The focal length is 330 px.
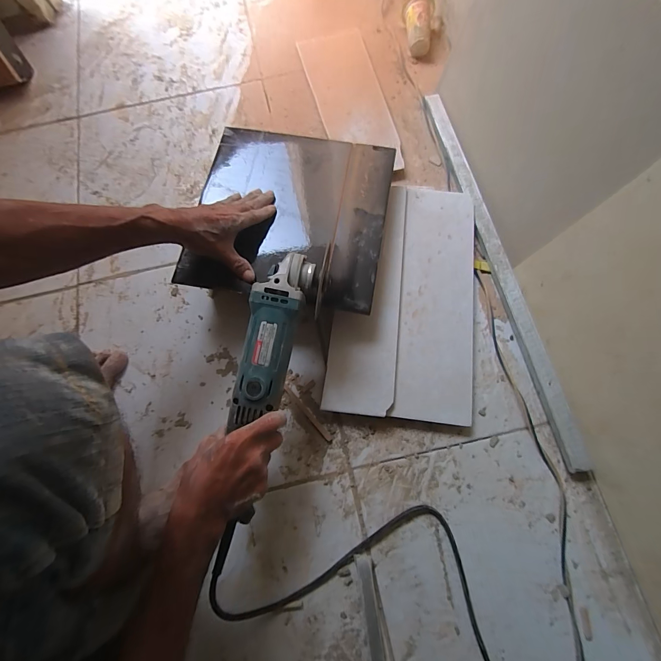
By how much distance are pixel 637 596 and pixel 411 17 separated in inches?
42.70

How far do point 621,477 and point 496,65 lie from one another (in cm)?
65.5

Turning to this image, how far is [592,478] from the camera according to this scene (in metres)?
0.471

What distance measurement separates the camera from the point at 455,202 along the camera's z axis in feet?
1.912

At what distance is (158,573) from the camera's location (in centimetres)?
29.5

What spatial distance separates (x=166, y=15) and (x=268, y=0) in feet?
0.817

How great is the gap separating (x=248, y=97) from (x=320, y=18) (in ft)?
0.909

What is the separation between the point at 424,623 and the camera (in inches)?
17.15

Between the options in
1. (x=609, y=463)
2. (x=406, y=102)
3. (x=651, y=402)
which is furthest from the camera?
(x=406, y=102)

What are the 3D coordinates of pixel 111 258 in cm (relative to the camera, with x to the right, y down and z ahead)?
(-39.7, -13.0, 59.3)

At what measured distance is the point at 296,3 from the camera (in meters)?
0.785

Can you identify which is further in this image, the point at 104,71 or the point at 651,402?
the point at 104,71

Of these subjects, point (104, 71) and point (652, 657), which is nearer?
point (652, 657)

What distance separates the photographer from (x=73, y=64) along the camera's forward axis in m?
0.759

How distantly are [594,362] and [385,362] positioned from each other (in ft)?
0.928

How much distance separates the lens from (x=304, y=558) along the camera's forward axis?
460 millimetres

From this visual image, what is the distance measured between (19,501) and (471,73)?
0.821 m

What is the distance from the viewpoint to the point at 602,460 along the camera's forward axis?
1.477 feet

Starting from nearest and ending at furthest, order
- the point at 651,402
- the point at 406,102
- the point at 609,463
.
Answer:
1. the point at 651,402
2. the point at 609,463
3. the point at 406,102

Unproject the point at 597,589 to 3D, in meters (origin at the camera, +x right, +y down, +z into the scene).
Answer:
(0.356, 0.345, 0.436)

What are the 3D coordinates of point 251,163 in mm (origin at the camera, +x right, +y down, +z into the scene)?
(-131, -275, 538)

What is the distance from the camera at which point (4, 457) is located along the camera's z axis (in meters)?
0.144

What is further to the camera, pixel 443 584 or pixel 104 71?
pixel 104 71
